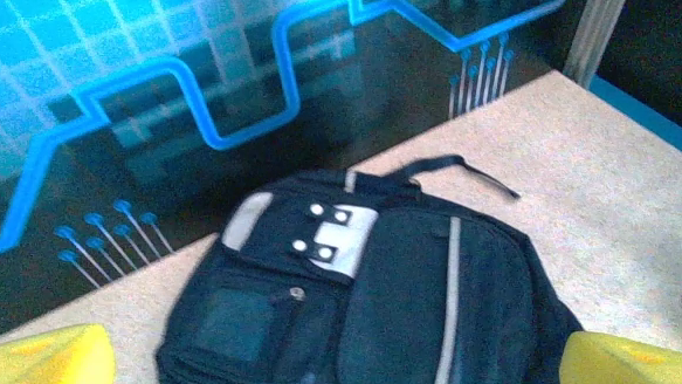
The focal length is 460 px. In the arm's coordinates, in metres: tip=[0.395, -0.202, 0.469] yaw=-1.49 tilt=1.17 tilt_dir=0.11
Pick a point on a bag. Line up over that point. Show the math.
Bag: pixel (366, 321)
Where the gripper would land: below the picture
Error right in the picture ~ 0.007 m
Error up in the picture ~ 0.168 m
Picture right, in the arm's axes = (cos(yaw), sin(yaw)) = (cos(-1.49), sin(-1.49)) = (0.081, -0.997)
Picture up, in the arm's axes = (-sin(yaw), cos(yaw)) = (0.997, 0.081)
Move = error right * picture right + error up * picture up = 0.007 * (0.081, -0.997) + 0.168 * (0.997, 0.081) = (0.168, 0.007) m
New position = tip + move = (0.395, -0.202) + (0.168, 0.007) = (0.563, -0.195) m
Distance to move = sqrt(0.168**2 + 0.007**2) = 0.168 m
Already lined up (within 0.02 m)? 0.168 >= 0.02, so no
